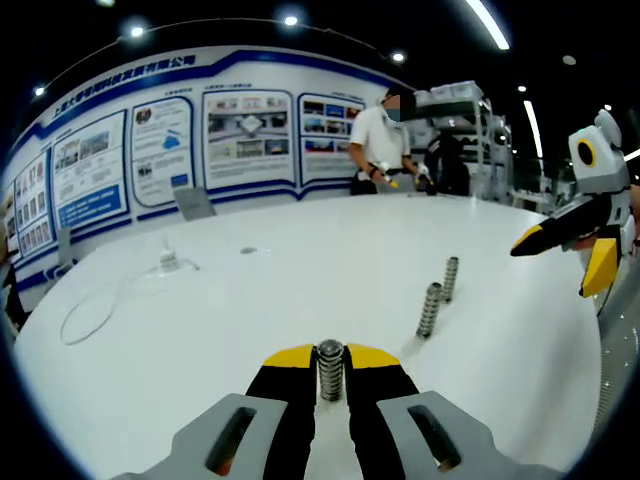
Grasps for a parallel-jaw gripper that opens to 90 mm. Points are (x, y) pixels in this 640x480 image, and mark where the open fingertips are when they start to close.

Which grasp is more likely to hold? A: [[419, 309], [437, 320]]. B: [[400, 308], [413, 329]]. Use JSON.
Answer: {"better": "A", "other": "misses"}

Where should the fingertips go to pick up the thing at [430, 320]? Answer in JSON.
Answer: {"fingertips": [[421, 304], [437, 323]]}

